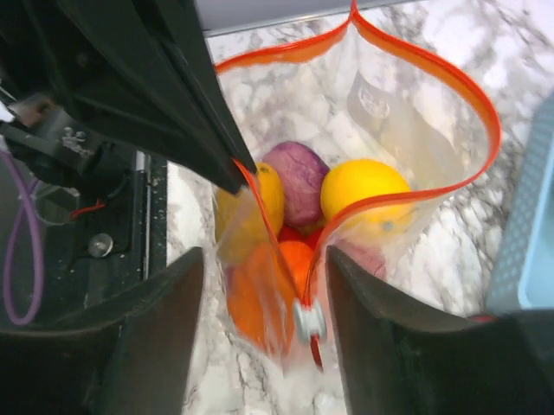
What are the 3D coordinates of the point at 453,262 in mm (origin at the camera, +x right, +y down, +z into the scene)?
(186, 57, 361)

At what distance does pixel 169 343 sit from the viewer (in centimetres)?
9.7

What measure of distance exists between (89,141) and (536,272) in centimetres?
47.5

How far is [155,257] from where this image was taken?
405mm

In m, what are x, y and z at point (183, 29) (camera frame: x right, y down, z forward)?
(-0.035, -0.065, 0.121)

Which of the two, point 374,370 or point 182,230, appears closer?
point 374,370

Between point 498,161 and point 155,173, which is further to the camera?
point 155,173

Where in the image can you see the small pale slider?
(307, 320)

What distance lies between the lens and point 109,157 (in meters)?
0.397

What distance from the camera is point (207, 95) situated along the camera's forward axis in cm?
13.3

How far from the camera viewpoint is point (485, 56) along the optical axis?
1.500ft

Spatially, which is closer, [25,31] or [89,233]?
[25,31]

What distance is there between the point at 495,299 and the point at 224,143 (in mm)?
305

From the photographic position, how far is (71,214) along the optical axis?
0.430 m

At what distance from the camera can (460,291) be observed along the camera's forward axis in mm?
348

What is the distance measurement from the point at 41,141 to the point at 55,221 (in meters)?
0.162

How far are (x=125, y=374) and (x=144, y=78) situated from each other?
93mm

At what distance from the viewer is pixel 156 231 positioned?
1.374 feet
